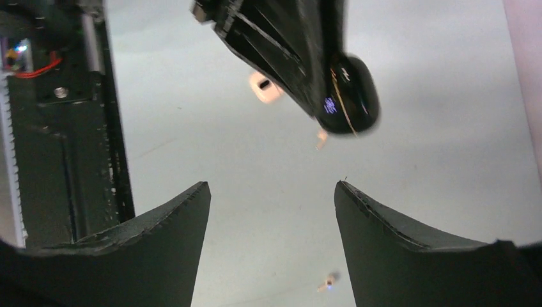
The black earbud at pixel (349, 109) has a width of 3 centimetres.
